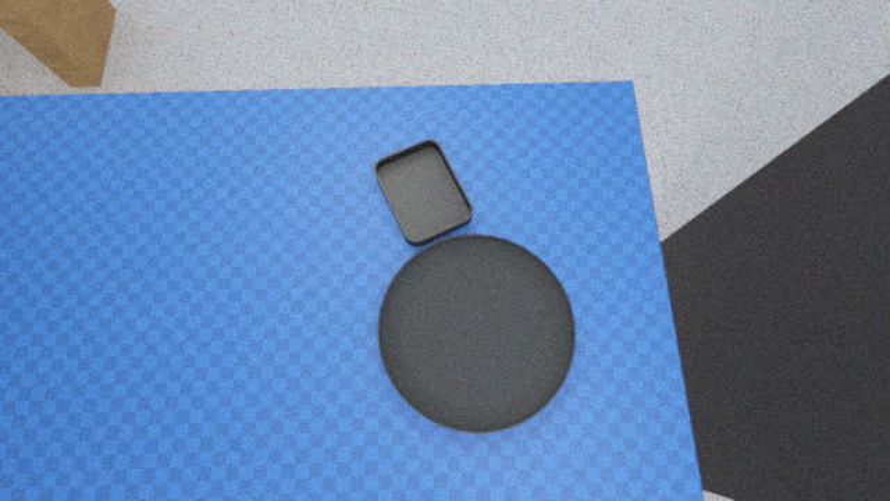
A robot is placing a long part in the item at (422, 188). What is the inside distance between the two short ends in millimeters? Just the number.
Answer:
97
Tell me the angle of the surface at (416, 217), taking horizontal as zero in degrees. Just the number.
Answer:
0
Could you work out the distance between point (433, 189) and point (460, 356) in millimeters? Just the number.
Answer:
176
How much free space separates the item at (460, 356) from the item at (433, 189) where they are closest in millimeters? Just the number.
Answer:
7
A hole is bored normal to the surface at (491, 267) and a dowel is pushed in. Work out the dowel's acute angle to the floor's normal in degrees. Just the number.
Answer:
1
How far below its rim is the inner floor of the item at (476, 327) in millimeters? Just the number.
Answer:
13
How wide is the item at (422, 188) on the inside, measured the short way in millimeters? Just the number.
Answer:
71
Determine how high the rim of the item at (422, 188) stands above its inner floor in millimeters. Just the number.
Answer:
15
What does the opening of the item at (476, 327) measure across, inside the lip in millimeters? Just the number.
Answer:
183
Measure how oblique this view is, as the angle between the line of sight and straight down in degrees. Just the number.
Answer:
17
